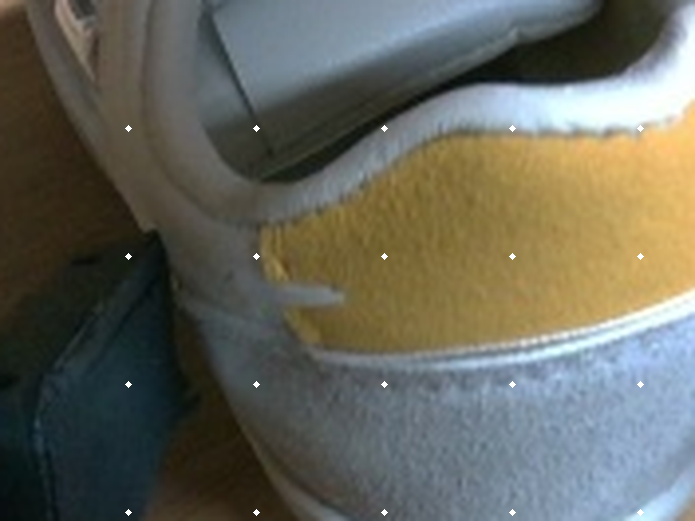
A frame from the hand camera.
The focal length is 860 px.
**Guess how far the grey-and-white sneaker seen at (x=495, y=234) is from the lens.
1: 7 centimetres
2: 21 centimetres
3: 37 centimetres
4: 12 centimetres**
1: 7 centimetres

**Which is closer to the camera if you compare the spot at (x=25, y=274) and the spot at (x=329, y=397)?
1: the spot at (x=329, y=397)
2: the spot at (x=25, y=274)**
1: the spot at (x=329, y=397)

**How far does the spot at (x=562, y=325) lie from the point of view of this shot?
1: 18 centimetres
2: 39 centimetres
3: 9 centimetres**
3: 9 centimetres

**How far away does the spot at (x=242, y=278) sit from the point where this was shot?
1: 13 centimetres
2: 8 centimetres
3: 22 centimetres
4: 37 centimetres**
2: 8 centimetres

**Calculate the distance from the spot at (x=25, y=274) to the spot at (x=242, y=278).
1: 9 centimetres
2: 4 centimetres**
1: 9 centimetres

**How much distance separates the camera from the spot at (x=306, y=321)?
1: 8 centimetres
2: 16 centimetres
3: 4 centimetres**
1: 8 centimetres

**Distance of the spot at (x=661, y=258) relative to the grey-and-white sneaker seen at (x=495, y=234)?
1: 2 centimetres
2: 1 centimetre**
1: 2 centimetres

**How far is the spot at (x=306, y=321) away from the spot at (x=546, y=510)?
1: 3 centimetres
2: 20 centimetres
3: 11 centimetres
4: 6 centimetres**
1: 3 centimetres

